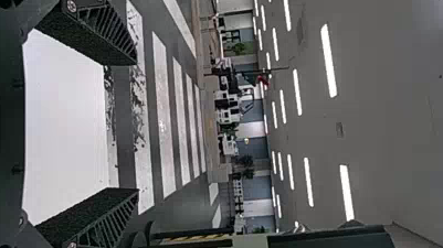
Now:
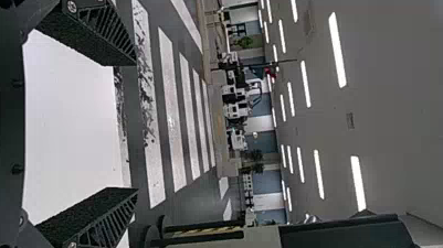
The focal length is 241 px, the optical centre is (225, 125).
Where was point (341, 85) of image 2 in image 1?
[332, 95]
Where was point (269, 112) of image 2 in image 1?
[260, 119]
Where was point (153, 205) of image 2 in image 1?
[141, 211]
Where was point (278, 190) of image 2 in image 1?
[268, 196]
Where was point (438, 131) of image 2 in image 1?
[423, 143]
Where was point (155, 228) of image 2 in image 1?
[142, 235]
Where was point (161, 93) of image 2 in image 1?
[153, 97]
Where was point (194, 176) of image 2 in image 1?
[184, 182]
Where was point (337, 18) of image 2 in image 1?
[329, 29]
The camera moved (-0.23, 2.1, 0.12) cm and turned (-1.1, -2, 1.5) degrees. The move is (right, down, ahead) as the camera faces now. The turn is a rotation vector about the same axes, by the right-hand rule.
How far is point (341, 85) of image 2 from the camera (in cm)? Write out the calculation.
Same point in image 1: (332, 95)
Lens distortion: small
Corrected for the turn = (332, 95) rotated by (1.1, 2, -1.5) degrees = (342, 87)
Shift in y = 87 - 85 = 2 px, too small to triangulate
Depth ≈ 399.8 cm
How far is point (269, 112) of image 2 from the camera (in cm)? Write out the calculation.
Same point in image 1: (260, 119)
Lens distortion: small
Corrected for the turn = (260, 119) rotated by (1.1, 2, -1.5) degrees = (268, 113)
Shift in x = 268 - 269 = -1 px, too small to triangulate
Depth ≈ 1412.5 cm
